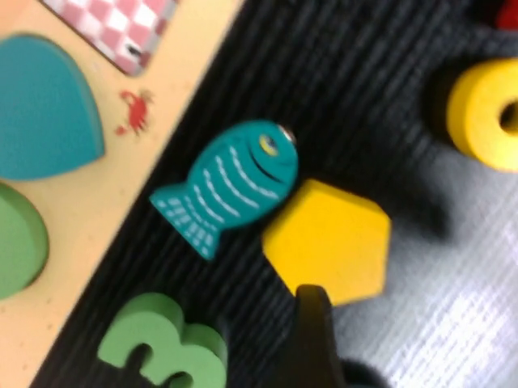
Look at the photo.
<question>Could you tell me the width of the teal fish at column 244, row 174? No need to be exact.</question>
<answer>Around 24 millimetres</answer>
<question>How long is the teal fish at column 244, row 174 at its longest point? No need to be exact.</question>
<answer>Around 42 millimetres</answer>
